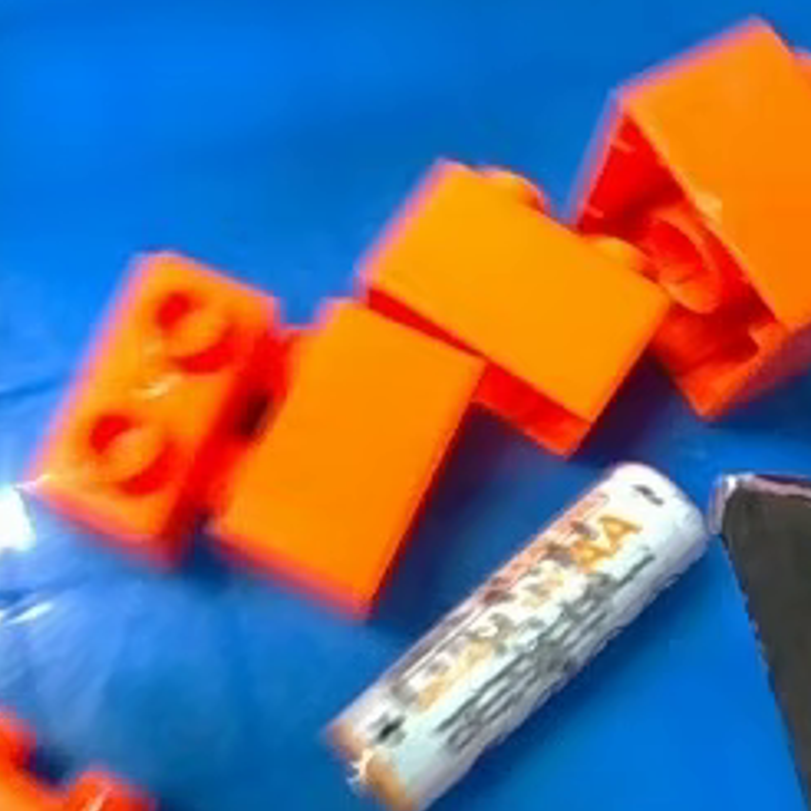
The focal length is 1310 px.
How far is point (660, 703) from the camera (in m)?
0.145
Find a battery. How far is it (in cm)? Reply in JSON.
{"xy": [506, 647], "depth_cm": 13.5}
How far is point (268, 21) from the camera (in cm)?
17.1
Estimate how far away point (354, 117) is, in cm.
16.7
